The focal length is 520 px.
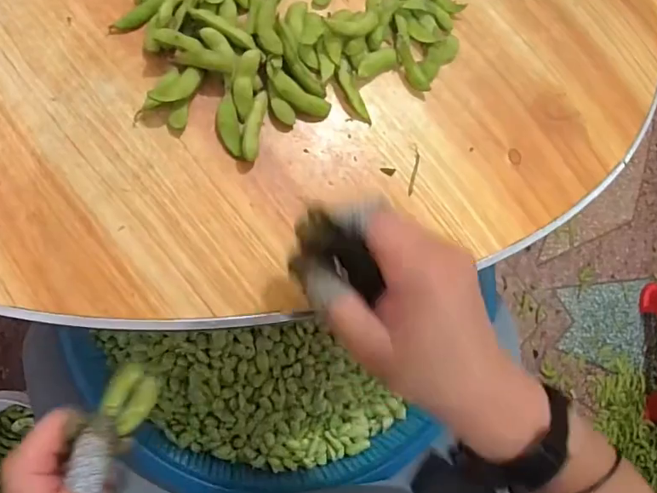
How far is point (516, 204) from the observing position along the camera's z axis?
356 millimetres

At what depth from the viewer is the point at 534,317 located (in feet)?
3.949

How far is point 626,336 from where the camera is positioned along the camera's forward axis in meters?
1.252

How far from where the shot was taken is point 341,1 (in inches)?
14.41

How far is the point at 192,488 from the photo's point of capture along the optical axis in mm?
411

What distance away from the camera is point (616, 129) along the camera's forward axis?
40.1 centimetres

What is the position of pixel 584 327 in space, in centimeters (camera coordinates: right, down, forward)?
(67.6, 19.4, 123.7)

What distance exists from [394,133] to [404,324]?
160mm

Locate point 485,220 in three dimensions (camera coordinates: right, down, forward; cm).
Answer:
(10.8, -1.9, 34.7)

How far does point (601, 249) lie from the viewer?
1.297 m

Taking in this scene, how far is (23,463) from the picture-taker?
24.2cm

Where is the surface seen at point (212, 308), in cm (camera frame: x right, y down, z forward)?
(-6.7, 3.6, 29.5)

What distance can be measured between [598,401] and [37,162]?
134.9cm

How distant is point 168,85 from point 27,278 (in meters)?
0.149

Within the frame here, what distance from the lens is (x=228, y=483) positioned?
17.13 inches
